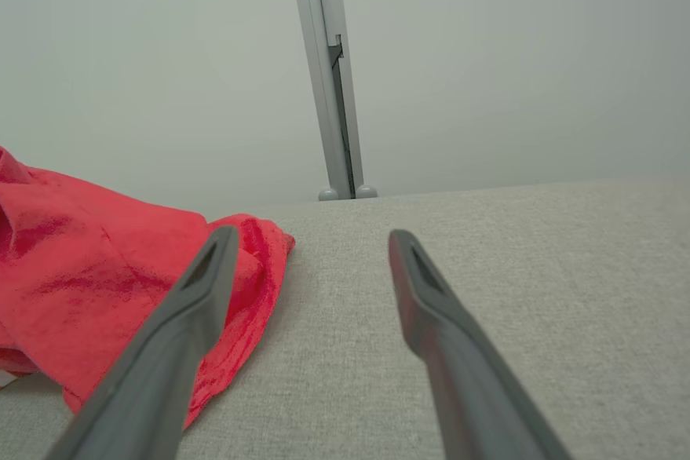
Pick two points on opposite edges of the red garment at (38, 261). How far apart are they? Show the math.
Physical span ≈ 14.0 cm
Edges: (4, 384), (62, 175)
Apparent span = √((62 - 4)² + (384 - 175)²) = 217 px
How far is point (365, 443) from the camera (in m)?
0.175
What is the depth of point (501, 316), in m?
0.227
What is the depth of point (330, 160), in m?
0.680
